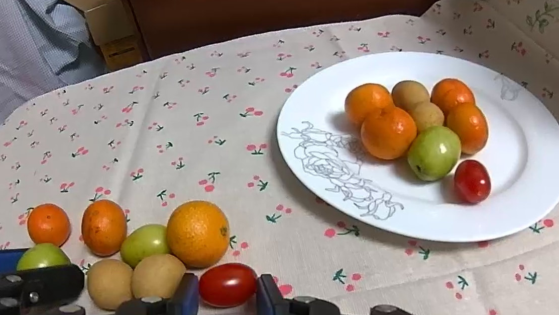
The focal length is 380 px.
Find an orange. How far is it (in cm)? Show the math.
Position in the image: (198, 230)
Edges: (198, 200), (198, 267)
Apparent span = 267 − 200 = 67 px
True span ≈ 3.4 cm
Distance = focal length × true span / apparent span = 380 × 3.4 / 67 = 19.3 cm
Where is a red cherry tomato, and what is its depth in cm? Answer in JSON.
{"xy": [471, 177], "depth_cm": 16.3}
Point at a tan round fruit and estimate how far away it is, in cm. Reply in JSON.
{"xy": [108, 275], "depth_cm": 17.9}
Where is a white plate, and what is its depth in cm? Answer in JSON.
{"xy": [527, 157], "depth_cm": 17.8}
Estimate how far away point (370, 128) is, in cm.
20.3
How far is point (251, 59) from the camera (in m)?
0.36
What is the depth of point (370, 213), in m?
0.17
